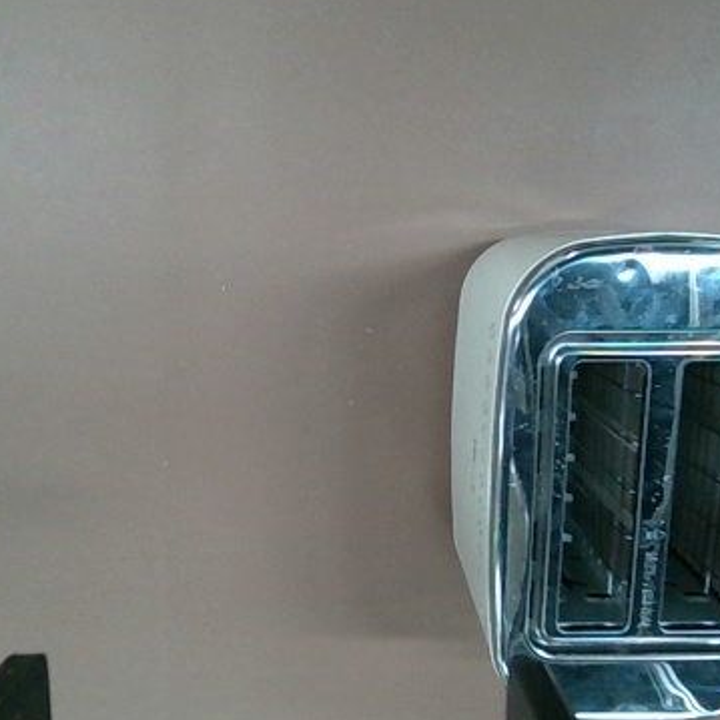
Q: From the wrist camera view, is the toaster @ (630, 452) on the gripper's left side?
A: No
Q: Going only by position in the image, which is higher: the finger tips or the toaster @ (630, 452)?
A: In the image, the toaster @ (630, 452) appears higher than the finger tips.
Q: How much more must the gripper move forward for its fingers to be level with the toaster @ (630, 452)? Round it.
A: 22 cm in the pointing direction.
